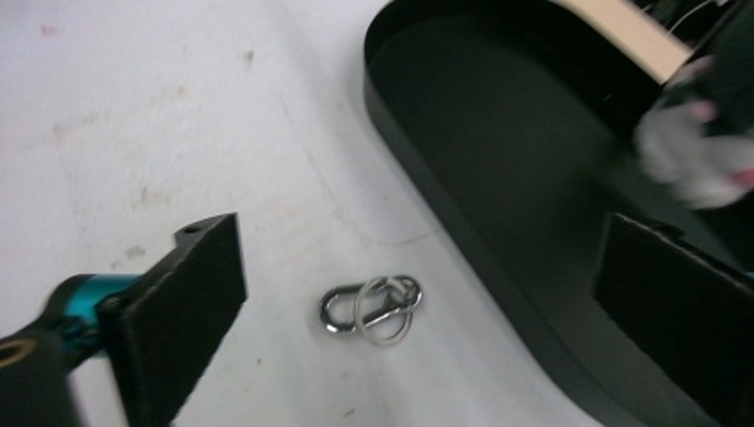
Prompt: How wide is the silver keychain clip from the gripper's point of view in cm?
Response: 2.7 centimeters

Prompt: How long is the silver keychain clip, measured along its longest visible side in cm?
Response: 4.2 centimeters

